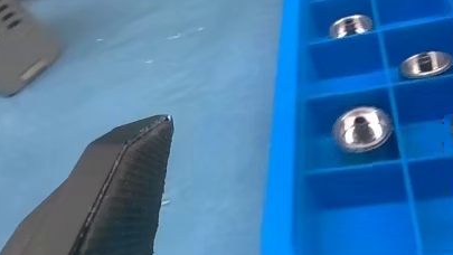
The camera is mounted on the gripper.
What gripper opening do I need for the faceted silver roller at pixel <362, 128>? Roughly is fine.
Approx. 32 mm.

